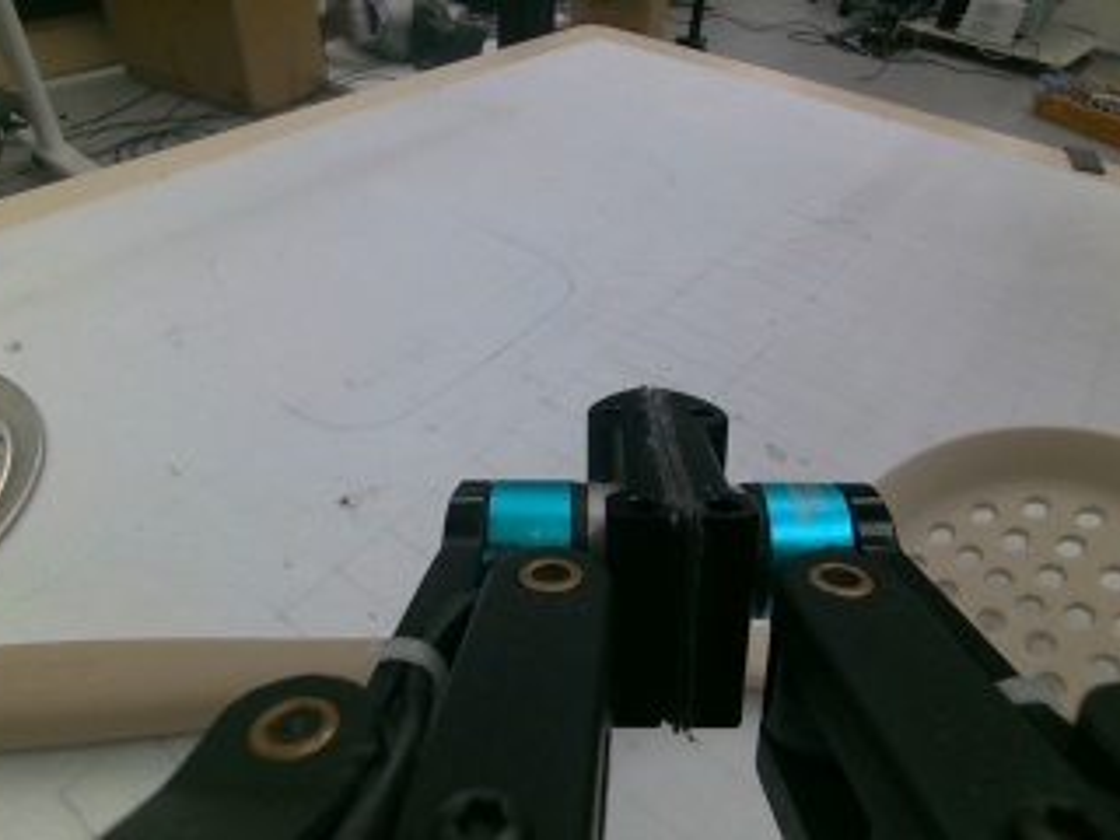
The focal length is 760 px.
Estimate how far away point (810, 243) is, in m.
0.392
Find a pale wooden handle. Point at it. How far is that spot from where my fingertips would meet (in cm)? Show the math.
Where the fingertips would meet: pixel (642, 470), depth ~ 11.4 cm
Pale wooden handle: pixel (61, 691), depth ~ 17.1 cm
Forward = object depth - fingertip depth = 17.1 - 11.4 = 5.7 cm
Right of the fingertips ~ -12.7 cm
Down from the fingertips ~ 5.4 cm
Distance = sqrt(forward**2 + right**2 + down**2) = sqrt(5.7**2 + (-12.7)**2 + 5.4**2) = 14.9 cm
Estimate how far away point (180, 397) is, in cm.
26.8
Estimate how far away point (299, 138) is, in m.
0.441
